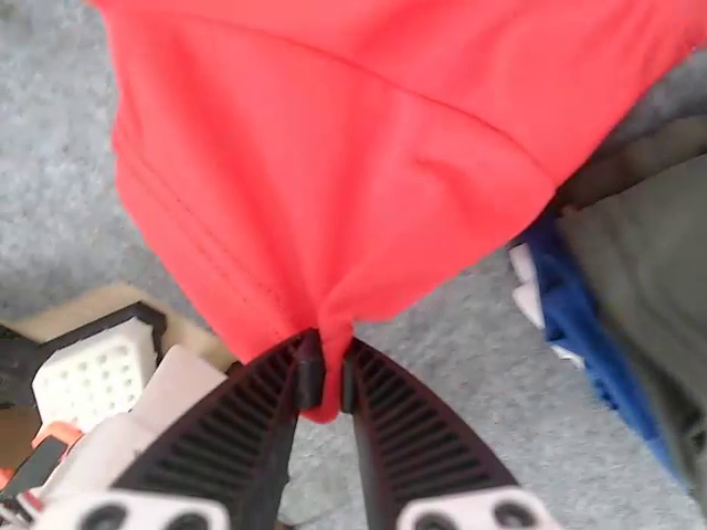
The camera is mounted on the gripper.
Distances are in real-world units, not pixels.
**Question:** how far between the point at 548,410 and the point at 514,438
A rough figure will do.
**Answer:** 1 inch

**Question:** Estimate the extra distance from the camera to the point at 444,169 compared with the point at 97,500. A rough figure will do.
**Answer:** 3 inches

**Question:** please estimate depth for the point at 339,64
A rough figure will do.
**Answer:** 6 inches

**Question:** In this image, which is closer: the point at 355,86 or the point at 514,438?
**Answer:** the point at 355,86

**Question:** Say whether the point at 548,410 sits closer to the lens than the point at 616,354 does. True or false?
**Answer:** false

